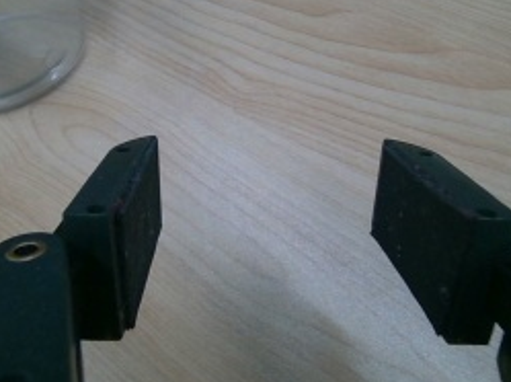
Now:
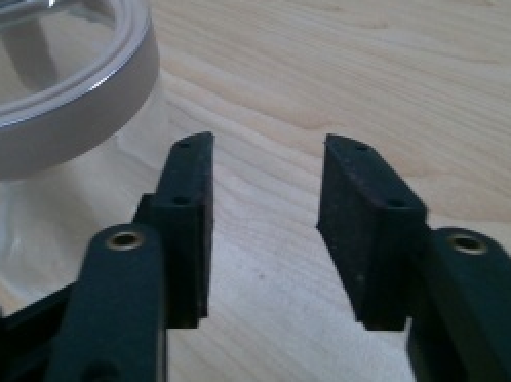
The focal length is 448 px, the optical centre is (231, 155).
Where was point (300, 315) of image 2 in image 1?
[311, 173]
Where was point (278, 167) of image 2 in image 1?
[285, 49]
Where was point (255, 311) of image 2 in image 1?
[265, 171]
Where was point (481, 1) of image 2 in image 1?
out of view
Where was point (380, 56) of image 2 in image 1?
out of view
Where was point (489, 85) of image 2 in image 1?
out of view
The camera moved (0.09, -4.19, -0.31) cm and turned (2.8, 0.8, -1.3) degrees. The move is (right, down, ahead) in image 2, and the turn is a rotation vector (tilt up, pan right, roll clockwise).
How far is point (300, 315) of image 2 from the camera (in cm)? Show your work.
In image 1: (311, 173)
Lens distortion: small
Without the rotation = (311, 173) rotated by (-2.8, -0.8, 1.3) degrees = (304, 197)
Parallax in y = 197 - 315 = -118 px
Pixels from centre = 197 - 155 = 42 px
Depth = (focal length * move down - pixels from centre * move ahead) / parallax = (448 * (-4.19) - 42 * (-0.31)) / (-118) = (-1877.12 - (-13.02)) / (-118) = -1864.1 / (-118) = 15.8 cm
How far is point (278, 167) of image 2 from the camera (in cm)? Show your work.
In image 1: (285, 49)
Lens distortion: small
Without the rotation = (285, 49) rotated by (-2.8, -0.8, 1.3) degrees = (280, 73)
Parallax in y = 73 - 167 = -94 px
Pixels from centre = 73 - 155 = -82 px
Depth = (focal length * move down - pixels from centre * move ahead) / parallax = (448 * (-4.19) - (-82) * (-0.31)) / (-94) = (-1877.12 - 25.42) / (-94) = -1902.54 / (-94) = 20.2 cm
